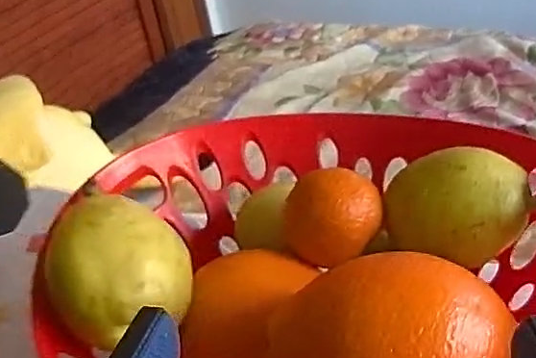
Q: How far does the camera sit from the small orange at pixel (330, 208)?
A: 252 mm
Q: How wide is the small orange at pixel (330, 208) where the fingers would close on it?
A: 42 mm
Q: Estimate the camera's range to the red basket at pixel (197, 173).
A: 315 mm
